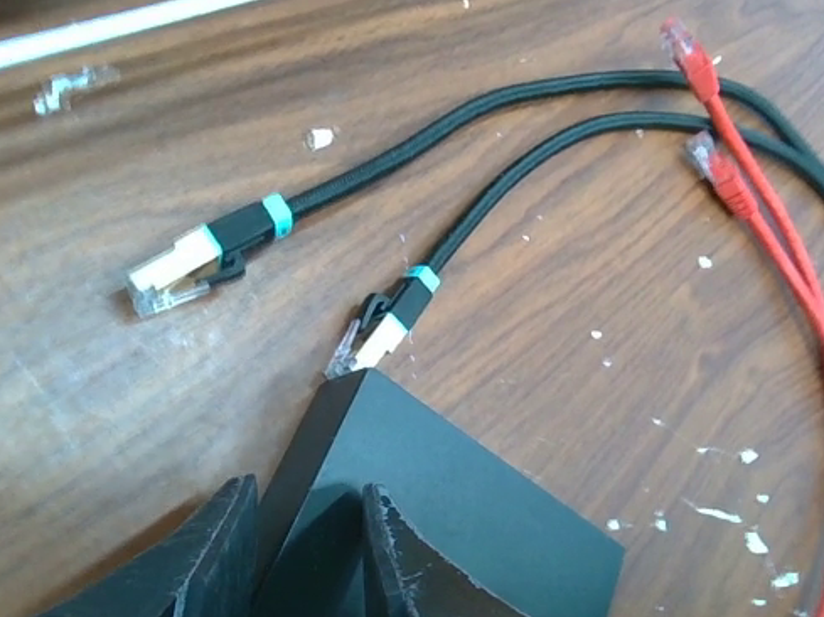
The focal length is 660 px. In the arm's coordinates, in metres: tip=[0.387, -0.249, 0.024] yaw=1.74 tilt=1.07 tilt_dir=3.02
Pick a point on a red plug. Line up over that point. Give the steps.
Red plug: at (693, 59)
Where the gripper would land: (309, 498)
Offset right in the image ≈ 0.173 m
Offset up in the image ≈ 0.175 m
Image right, in the arm's axes = (cos(yaw), sin(yaw)) = (cos(1.74), sin(1.74)) = (-0.168, 0.986)
Image up, in the arm's axes = (-sin(yaw), cos(yaw)) = (-0.986, -0.168)
Move = offset right × image right + offset up × image up = 0.173 × (-0.168, 0.986) + 0.175 × (-0.986, -0.168) = (-0.202, 0.141) m
Goal = tip + move = (0.387, -0.249) + (-0.202, 0.141) = (0.185, -0.108) m
Distance to move = √((-0.202)² + 0.141²) = 0.246 m
Lined up to begin with (within 0.02 m)? 0.246 ≥ 0.02, so no
